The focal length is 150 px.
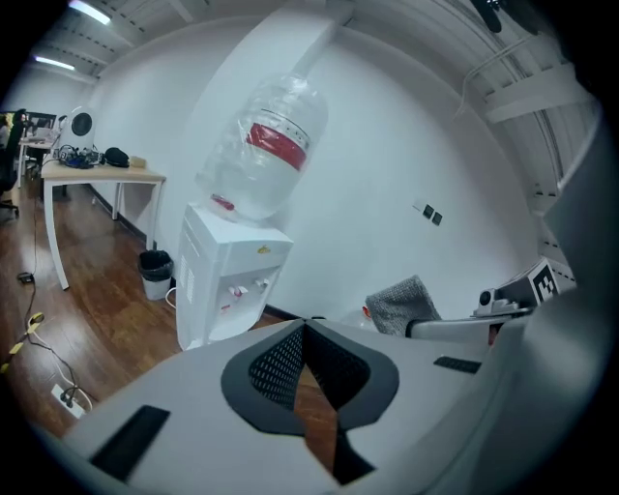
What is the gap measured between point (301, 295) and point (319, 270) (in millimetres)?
266

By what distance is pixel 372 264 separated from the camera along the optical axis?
3.423 ft

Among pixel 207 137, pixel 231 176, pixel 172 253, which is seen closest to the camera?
pixel 231 176

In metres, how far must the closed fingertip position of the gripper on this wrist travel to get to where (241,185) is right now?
0.355

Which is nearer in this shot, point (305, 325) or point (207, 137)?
point (305, 325)

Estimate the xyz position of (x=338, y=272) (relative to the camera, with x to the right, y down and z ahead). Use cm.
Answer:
(22.7, 20.1, 107.0)

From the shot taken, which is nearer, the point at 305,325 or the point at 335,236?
the point at 305,325

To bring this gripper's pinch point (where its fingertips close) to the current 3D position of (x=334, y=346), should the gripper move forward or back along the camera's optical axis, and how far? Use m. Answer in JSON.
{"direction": "back", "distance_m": 0.041}

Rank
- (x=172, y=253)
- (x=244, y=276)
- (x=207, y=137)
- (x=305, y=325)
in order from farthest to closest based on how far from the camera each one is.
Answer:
(x=172, y=253) → (x=207, y=137) → (x=244, y=276) → (x=305, y=325)

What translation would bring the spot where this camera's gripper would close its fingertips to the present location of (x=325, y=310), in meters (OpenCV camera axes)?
(0.141, 0.497, 1.047)

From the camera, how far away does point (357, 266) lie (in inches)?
41.43

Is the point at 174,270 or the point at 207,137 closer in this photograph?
the point at 207,137

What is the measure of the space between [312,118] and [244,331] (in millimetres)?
759

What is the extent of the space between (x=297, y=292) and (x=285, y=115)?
109.5cm

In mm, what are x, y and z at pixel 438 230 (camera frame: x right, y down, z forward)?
(1075, -122, 959)

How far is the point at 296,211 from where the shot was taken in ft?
3.198

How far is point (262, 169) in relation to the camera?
33.4 centimetres

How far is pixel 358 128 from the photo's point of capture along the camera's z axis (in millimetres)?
812

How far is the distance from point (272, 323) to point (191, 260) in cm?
95.7

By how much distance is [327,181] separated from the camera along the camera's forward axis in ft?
3.012

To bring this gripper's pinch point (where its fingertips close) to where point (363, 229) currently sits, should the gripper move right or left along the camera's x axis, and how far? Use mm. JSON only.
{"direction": "right", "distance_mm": 383}

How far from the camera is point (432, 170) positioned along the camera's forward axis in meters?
0.850

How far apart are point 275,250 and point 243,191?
0.648 feet

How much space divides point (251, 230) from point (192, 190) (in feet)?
2.292

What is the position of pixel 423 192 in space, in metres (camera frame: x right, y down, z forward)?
(0.872, -0.399, 0.899)

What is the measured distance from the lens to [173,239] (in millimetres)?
805

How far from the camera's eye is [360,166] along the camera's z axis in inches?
34.80
